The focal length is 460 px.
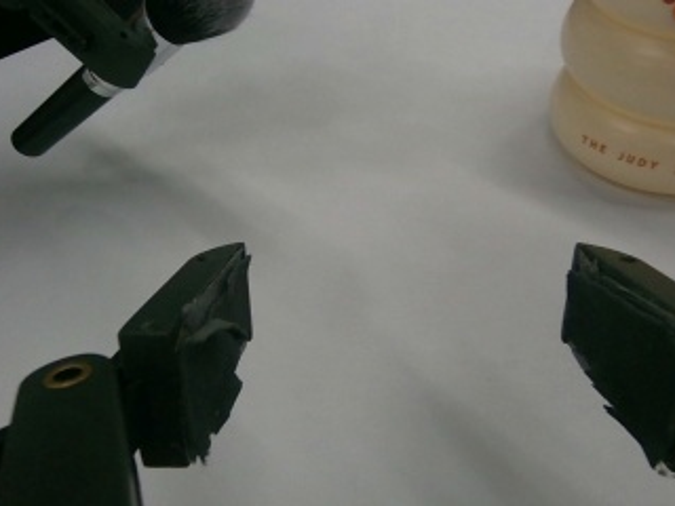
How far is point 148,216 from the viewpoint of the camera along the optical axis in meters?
0.245

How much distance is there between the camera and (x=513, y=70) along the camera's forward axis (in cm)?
26.7

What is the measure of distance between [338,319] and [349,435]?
4.5 centimetres

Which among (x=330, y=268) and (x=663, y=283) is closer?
(x=663, y=283)

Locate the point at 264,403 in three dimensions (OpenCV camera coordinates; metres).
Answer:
(-0.026, 0.054, 0.165)

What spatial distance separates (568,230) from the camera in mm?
183

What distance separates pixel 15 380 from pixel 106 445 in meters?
0.177

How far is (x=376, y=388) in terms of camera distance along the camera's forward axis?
0.523 ft

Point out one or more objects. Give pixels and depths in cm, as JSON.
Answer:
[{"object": "brush", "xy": [53, 112], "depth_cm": 20.9}]

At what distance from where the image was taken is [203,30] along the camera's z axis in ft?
0.535

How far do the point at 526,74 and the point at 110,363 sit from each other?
0.882 feet

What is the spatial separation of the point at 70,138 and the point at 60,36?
16.1cm

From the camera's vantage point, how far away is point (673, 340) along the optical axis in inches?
2.59

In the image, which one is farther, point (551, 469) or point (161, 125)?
point (161, 125)

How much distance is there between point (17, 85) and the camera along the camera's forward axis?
1.245ft

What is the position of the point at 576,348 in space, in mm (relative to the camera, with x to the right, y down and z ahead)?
(50, 20, 92)

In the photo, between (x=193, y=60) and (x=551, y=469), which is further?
(x=193, y=60)

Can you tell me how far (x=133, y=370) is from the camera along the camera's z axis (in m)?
0.069
